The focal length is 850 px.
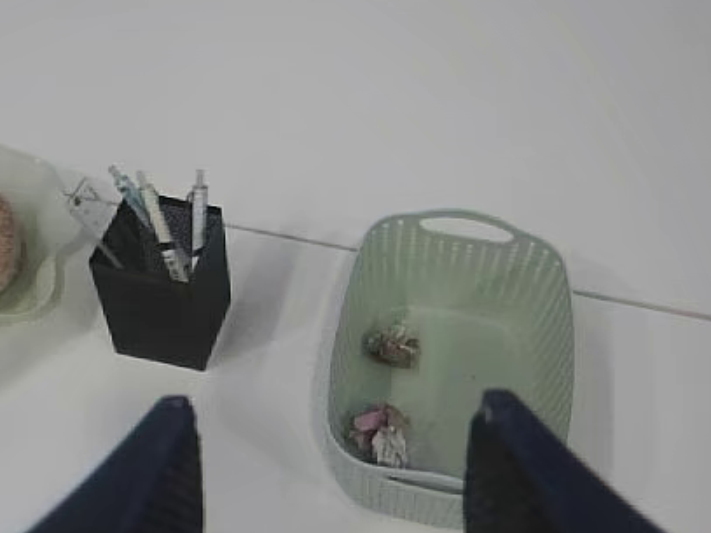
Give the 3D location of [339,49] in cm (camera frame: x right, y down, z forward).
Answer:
(-1.7, -22.8, 89.5)

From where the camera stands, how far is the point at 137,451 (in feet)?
0.325

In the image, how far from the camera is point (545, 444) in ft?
0.332

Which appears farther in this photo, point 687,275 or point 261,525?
point 687,275

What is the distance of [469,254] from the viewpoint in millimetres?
648

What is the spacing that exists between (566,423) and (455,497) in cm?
10.3

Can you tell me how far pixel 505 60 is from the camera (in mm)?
893

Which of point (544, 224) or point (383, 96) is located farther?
point (383, 96)

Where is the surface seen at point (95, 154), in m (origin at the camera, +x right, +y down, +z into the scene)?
(-0.240, -0.103, 0.785)

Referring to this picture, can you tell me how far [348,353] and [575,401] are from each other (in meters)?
0.173

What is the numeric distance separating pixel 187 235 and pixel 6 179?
0.639 feet

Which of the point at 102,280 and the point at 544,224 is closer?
the point at 102,280

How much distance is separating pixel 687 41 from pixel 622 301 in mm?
373

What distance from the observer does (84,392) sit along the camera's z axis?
63.1 centimetres

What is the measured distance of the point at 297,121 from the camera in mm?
824

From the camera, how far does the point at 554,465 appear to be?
0.315 ft

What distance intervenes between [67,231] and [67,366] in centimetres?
10.7

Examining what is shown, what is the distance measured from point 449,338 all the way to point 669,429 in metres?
0.170

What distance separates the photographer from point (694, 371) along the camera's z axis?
662 mm

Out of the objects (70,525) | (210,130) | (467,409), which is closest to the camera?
(70,525)

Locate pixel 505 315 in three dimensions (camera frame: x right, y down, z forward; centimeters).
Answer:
(11.7, 3.8, 67.5)

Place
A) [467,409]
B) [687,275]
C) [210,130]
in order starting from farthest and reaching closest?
[210,130]
[687,275]
[467,409]

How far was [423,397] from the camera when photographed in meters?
0.639
